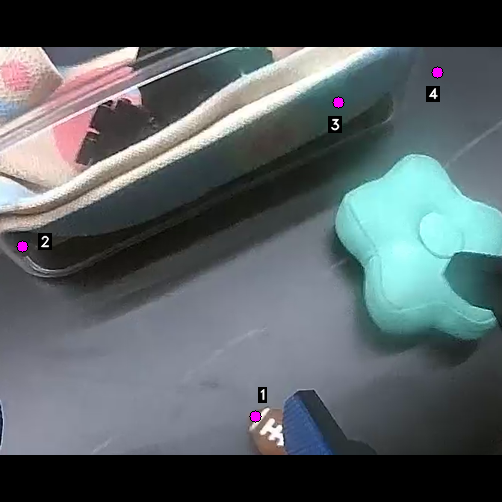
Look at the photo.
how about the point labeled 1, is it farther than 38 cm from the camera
Nope
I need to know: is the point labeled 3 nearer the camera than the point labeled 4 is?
Yep
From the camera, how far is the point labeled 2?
17.0 cm
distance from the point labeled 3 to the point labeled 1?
13.1 cm
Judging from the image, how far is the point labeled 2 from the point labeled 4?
25.2 cm
